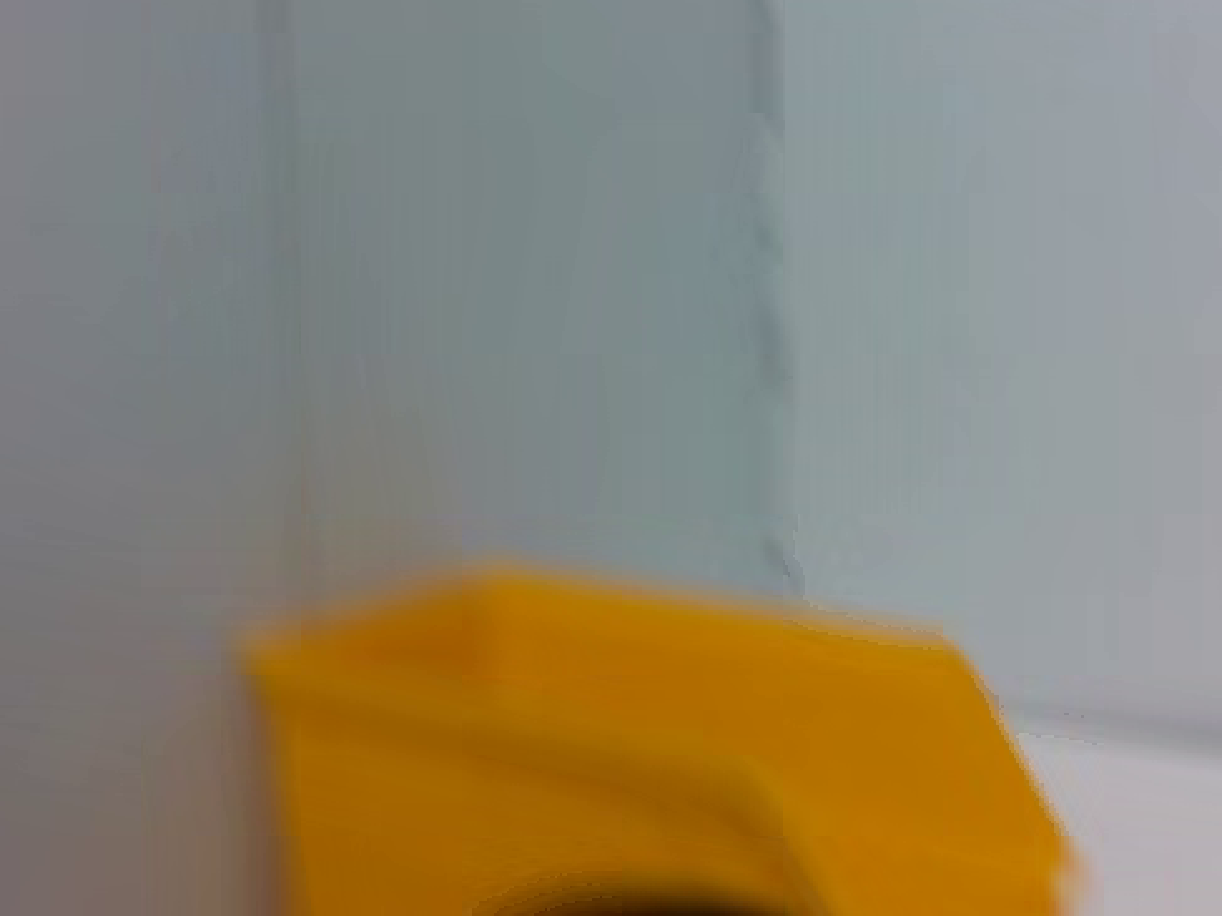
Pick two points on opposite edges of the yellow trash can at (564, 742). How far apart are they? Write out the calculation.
True size ≈ 23.1 cm
Endpoints: (272, 742), (1007, 742)
Size in the image = 1007 − 272 = 735 px
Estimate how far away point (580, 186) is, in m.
0.696
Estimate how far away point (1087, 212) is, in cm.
76.6
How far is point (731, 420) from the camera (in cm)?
83.6
